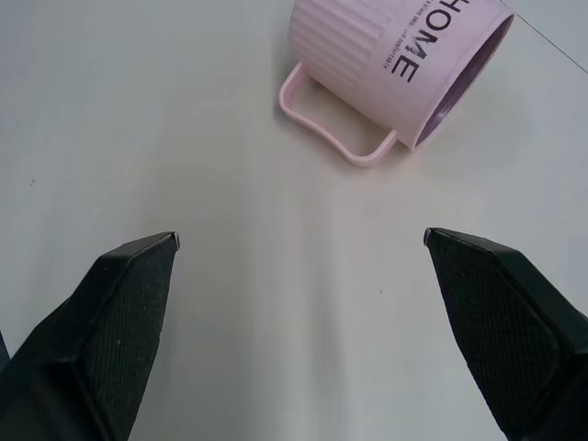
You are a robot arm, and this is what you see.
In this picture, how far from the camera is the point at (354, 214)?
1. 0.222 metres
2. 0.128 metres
1

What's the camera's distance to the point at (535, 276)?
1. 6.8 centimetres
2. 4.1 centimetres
1

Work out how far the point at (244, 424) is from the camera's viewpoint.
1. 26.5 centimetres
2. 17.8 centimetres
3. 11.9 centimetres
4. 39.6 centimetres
2

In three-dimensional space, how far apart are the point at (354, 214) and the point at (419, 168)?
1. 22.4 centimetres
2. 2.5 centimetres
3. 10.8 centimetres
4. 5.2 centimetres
4

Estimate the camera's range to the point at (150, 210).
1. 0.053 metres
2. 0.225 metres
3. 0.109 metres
2

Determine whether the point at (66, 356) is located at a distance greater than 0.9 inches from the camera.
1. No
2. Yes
2

